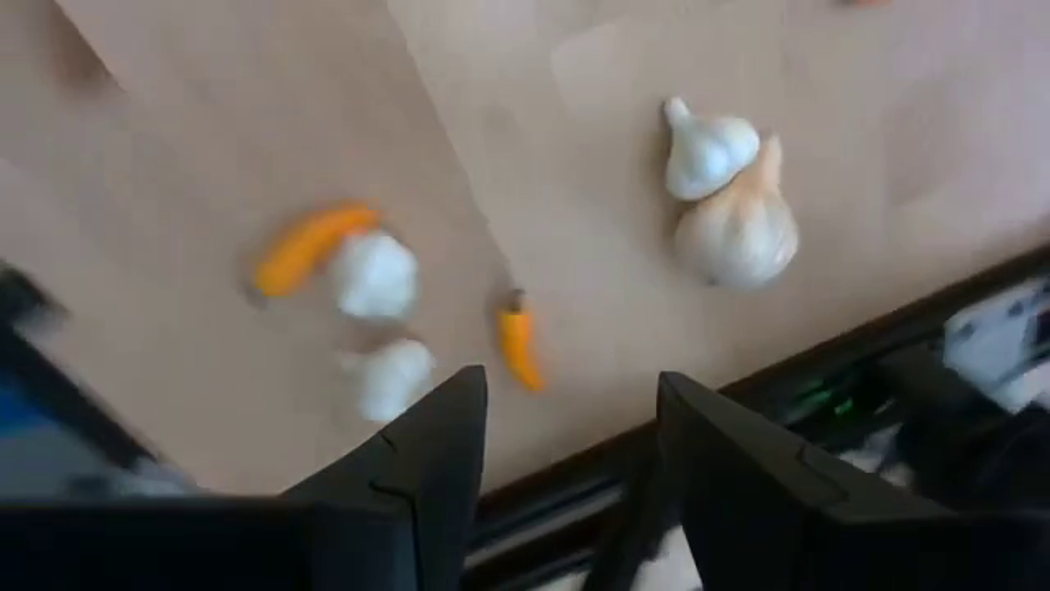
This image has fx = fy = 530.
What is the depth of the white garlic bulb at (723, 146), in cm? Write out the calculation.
Physical size ≈ 3.3 cm
Edges: (672, 148), (759, 146)
Size in the image = sqrt((759 - 672)^2 + (148 - 146)^2) = 87 px
Distance from the camera = focal length * physical size / size in the image = 530 * 3.3 / 87 = 20.1 cm
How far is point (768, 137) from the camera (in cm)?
23.2
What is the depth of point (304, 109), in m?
0.192
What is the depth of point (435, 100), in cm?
20.0
